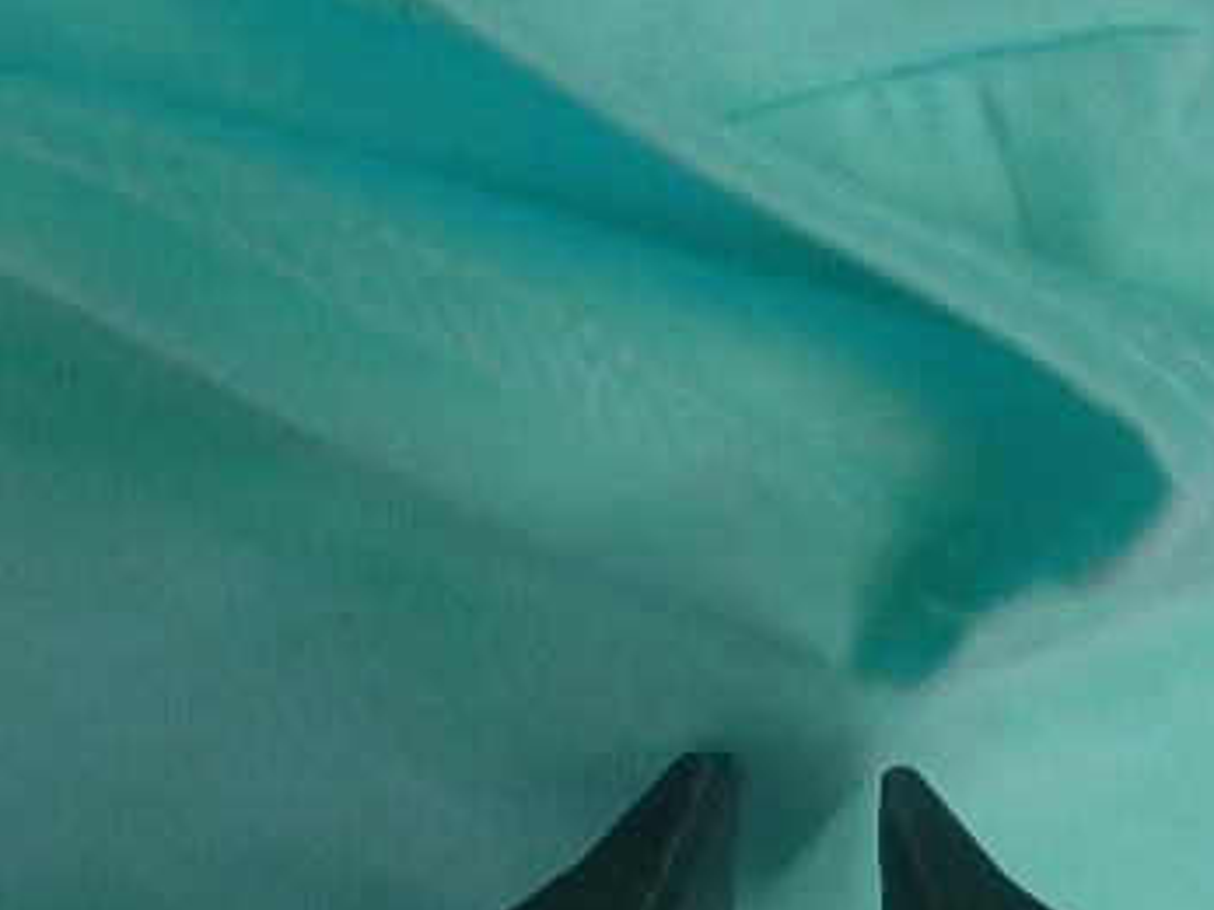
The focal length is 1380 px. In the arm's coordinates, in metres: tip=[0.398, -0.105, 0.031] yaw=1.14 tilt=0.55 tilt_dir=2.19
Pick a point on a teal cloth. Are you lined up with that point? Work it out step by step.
Teal cloth: at (1212, 316)
Where the gripper would land: (778, 759)
Gap right in the picture ≈ 0.049 m
Gap up in the picture ≈ 0.048 m
Picture right, in the arm's axes = (cos(yaw), sin(yaw)) = (cos(1.14), sin(1.14)) = (0.418, 0.909)
Picture up, in the arm's axes = (-sin(yaw), cos(yaw)) = (-0.909, 0.418)
Move = gap right × picture right + gap up × picture up = 0.049 × (0.418, 0.909) + 0.048 × (-0.909, 0.418) = (-0.023, 0.065) m
New position = tip + move = (0.398, -0.105) + (-0.023, 0.065) = (0.375, -0.040) m
Length of the move = √((-0.023)² + 0.065²) = 0.069 m
Lined up (within 0.02 m)? 0.069 ≥ 0.02, so no
